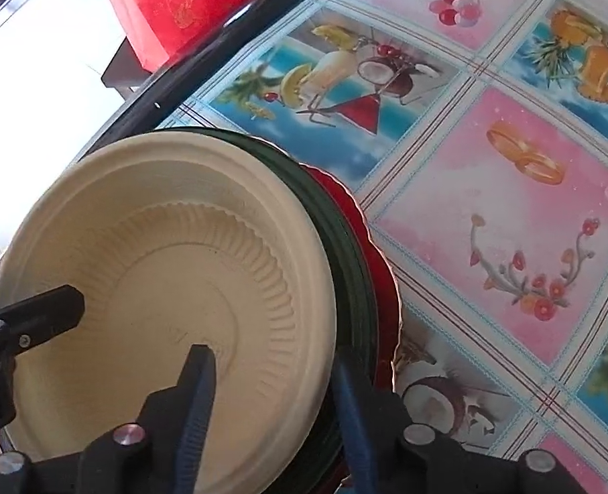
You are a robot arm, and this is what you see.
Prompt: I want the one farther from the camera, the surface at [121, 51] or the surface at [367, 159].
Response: The surface at [121, 51].

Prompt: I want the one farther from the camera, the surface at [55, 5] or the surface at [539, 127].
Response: The surface at [55, 5].

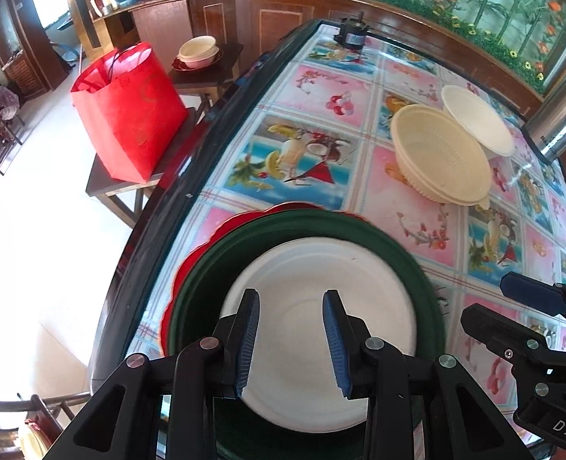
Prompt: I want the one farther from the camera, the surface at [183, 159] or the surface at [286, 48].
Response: The surface at [286, 48].

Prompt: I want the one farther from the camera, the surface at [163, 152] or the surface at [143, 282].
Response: The surface at [163, 152].

